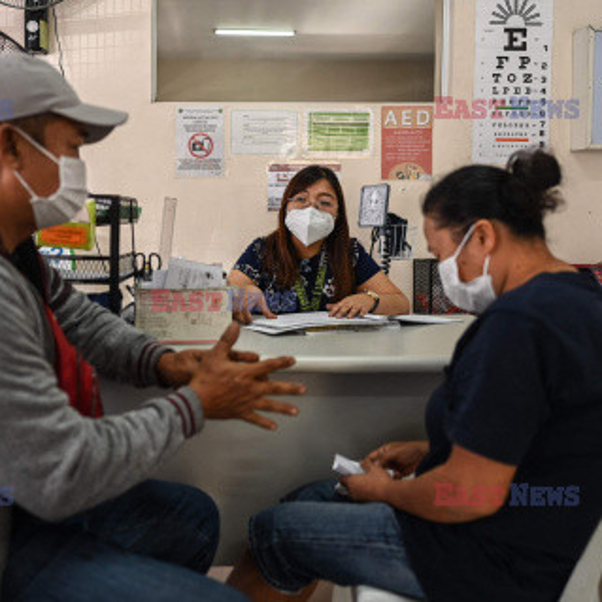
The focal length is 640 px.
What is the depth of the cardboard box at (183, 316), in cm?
147.7
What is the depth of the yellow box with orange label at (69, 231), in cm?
153.0
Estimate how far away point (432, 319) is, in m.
1.846
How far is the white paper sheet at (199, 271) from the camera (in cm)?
148.0
